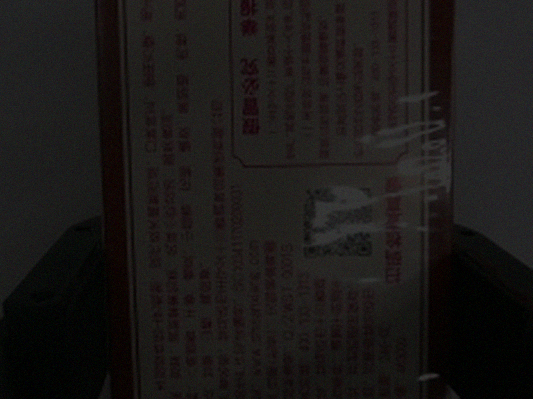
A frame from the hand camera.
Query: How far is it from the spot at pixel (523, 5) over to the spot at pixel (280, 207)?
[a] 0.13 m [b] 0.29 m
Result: a
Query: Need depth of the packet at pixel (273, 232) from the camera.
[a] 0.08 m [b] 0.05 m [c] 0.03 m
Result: a
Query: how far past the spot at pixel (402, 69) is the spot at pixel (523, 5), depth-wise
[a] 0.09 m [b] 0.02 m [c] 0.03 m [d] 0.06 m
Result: a
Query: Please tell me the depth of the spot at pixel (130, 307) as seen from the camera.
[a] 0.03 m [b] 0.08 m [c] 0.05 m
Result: b
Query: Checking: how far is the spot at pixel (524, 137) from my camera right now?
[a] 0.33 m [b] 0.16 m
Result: b
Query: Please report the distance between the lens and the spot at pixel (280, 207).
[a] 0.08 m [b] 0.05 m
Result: a
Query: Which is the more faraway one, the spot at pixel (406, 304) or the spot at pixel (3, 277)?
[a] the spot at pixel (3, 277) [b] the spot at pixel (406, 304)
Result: a
